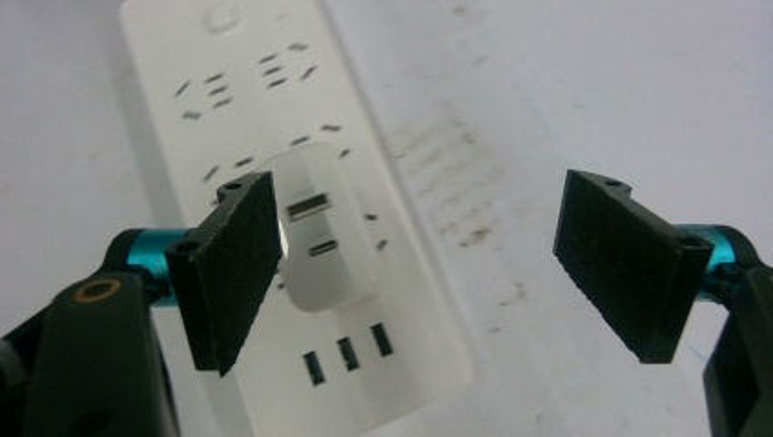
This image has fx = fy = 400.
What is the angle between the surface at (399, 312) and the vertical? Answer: 90°.
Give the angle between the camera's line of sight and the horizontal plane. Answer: 79°.
